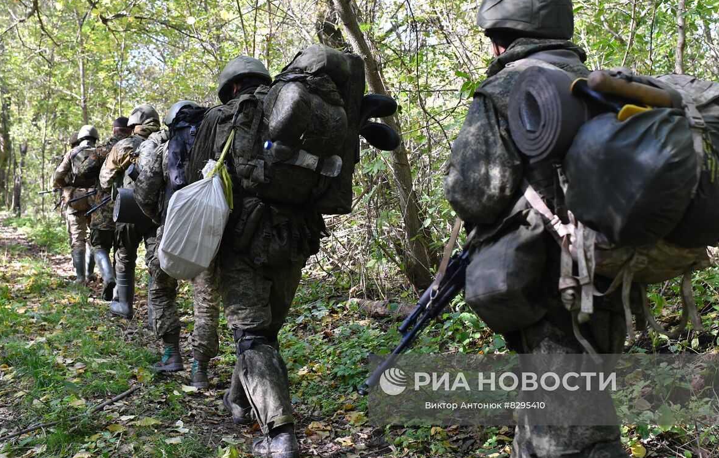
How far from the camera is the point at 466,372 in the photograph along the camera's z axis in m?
4.66

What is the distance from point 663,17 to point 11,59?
17.3m

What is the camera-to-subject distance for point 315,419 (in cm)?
468

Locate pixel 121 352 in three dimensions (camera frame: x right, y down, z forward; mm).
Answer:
(-2204, 1141, 6104)

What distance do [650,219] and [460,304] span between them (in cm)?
316

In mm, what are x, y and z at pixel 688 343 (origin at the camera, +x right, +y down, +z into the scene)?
(2240, 776, 4426)

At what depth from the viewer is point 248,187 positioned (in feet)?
13.5

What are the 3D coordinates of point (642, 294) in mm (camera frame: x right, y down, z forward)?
(1117, 259, 2570)

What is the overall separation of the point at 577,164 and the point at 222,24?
7.87m

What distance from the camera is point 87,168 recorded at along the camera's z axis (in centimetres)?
841

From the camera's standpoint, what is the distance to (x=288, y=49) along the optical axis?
993 centimetres

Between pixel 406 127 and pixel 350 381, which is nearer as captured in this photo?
pixel 350 381

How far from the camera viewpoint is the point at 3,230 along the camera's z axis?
18188 millimetres

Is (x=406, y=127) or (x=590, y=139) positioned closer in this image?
(x=590, y=139)

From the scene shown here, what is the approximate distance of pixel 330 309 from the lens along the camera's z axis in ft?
23.4

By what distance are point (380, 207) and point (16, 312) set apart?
14.3 feet

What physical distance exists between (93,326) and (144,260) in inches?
183

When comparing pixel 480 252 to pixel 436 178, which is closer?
pixel 480 252

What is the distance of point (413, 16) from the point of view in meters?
6.02

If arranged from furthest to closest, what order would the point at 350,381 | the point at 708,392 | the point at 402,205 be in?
1. the point at 402,205
2. the point at 350,381
3. the point at 708,392

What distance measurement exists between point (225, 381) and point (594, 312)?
3.74 meters

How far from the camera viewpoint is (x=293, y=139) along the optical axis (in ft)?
12.6

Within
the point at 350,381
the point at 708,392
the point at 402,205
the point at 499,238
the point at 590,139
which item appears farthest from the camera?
the point at 402,205
